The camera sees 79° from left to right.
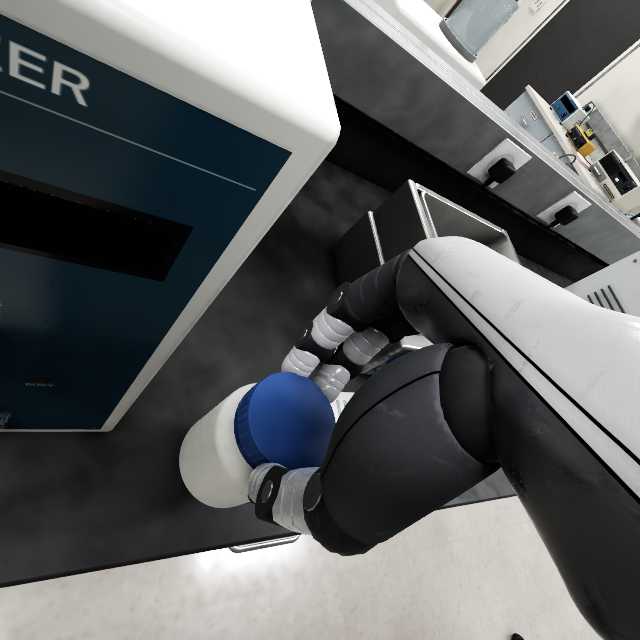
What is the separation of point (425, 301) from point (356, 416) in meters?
0.049

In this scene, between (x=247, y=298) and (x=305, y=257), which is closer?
(x=247, y=298)

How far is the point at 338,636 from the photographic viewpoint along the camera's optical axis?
1.202 meters

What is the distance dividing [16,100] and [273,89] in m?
0.049

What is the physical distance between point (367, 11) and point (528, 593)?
2.267m

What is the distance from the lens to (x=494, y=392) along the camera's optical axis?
3.52 inches

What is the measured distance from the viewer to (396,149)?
0.675 meters

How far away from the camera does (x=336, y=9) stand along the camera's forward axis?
0.458m

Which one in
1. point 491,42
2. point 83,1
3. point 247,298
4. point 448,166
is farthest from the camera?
point 491,42

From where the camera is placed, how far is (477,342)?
0.102 meters

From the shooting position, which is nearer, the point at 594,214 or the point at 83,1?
the point at 83,1

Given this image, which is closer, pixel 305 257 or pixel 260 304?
pixel 260 304

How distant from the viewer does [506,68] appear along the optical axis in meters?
3.858

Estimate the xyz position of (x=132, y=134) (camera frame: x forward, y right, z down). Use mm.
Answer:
(82, -40, -40)

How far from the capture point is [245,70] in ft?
0.255

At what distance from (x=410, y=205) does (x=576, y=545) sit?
0.416m

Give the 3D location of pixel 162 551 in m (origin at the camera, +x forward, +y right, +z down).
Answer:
(0.285, -0.117, 0.171)

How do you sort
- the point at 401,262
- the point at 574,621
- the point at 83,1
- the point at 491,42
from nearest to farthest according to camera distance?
the point at 83,1 → the point at 401,262 → the point at 574,621 → the point at 491,42

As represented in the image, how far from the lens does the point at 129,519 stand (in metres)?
0.282

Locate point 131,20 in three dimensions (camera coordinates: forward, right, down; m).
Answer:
(0.066, -0.032, -0.051)

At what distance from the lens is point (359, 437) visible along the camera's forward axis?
0.111 metres

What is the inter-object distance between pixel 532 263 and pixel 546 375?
1142 mm

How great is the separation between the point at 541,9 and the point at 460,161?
4379 mm
